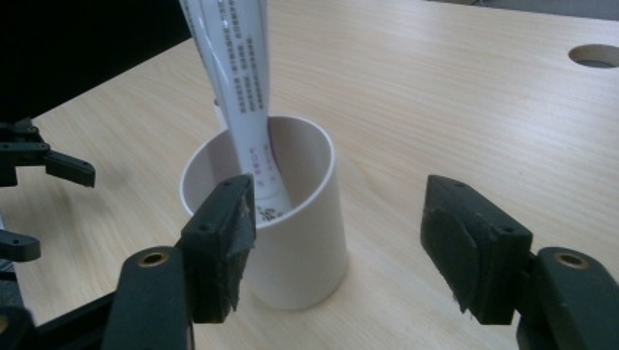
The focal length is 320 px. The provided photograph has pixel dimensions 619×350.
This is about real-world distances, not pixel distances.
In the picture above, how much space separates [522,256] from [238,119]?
0.386ft

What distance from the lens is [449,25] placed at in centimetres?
42.1

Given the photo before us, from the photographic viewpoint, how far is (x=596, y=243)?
0.195 metres

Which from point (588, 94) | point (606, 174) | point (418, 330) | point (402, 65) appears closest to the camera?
point (418, 330)

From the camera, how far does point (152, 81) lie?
47.2cm

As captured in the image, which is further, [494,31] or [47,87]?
[47,87]

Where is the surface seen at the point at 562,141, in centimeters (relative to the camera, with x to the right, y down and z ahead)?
(20.2, -2.6, 25.3)

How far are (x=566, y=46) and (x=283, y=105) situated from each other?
0.313m

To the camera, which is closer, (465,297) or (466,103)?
(465,297)

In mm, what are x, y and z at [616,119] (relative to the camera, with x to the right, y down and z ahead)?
(250, -45, 259)

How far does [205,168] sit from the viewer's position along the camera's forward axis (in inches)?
6.85

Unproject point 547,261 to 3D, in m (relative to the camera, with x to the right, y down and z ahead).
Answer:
(0.048, 0.017, 0.064)

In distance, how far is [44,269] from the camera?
0.264 metres

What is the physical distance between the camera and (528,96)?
0.297 m

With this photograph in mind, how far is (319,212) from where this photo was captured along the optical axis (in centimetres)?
14.4

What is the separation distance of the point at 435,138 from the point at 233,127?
19.9 centimetres

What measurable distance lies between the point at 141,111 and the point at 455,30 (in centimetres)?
42.1

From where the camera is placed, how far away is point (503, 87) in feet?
1.027

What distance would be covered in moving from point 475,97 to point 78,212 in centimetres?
39.9

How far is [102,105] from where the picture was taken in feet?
1.479

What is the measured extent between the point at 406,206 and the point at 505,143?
4.15 inches

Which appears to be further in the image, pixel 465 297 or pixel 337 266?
pixel 337 266

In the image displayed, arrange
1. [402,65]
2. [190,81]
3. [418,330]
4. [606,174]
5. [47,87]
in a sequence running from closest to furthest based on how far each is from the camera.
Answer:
[418,330] → [606,174] → [402,65] → [190,81] → [47,87]
